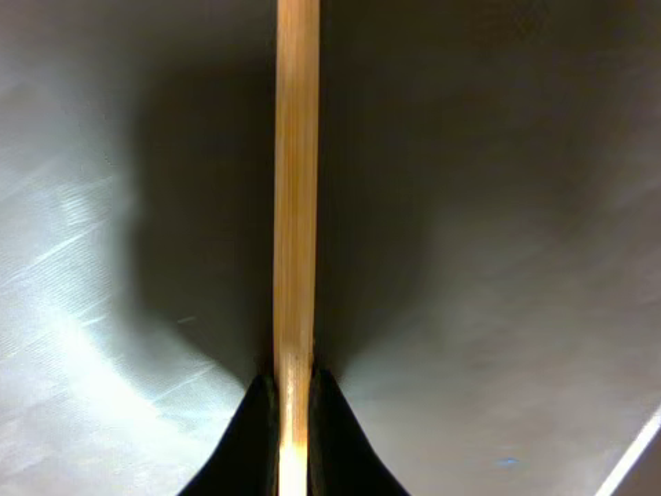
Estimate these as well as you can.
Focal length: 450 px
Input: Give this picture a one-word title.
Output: Stick
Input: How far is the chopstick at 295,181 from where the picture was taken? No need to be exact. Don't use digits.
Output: Eighty millimetres.
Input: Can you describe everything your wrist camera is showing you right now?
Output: A thin, straight, light-brown stick that looks wooden runs from the top of the view down to the bottom, between two dark gripper fingers. Behind it is a greyish, slightly scratched surface with a dark shadow across the middle and a bright glare at the lower left. There is also a small blue mark and a bright diagonal line towards the lower right.
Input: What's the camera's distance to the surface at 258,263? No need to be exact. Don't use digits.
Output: Eighty-six millimetres.
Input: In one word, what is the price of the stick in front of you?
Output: Unknown
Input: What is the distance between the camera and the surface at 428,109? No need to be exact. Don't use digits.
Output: Eighty millimetres.
